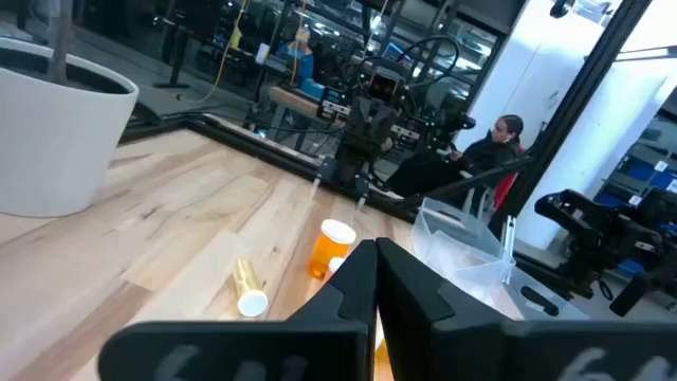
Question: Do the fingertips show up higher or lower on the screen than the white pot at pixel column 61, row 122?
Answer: lower

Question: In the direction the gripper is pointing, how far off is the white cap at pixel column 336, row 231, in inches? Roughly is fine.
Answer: approximately 11 in

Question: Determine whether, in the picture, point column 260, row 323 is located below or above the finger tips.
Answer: below

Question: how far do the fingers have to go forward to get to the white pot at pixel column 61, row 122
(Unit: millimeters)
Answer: approximately 200 mm

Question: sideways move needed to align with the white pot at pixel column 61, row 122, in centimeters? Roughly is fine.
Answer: left: 25 cm

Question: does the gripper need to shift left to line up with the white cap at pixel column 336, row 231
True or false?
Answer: true

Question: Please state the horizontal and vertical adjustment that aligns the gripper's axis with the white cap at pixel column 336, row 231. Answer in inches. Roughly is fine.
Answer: left: 1 in, down: 5 in

